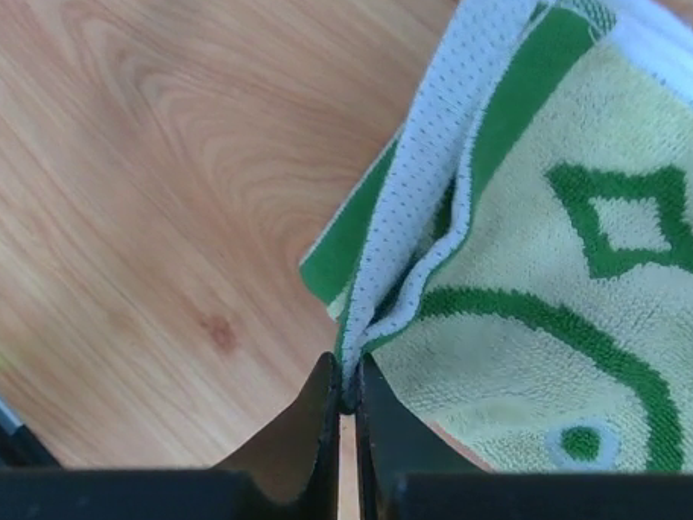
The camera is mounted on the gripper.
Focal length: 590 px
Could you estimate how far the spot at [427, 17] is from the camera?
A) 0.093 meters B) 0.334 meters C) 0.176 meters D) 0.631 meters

C)

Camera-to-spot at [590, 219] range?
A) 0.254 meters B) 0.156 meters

B)

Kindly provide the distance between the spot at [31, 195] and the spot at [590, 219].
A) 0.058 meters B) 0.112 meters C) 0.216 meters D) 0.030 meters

C)

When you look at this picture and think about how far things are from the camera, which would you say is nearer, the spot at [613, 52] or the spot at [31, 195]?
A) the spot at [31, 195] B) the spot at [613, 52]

B)

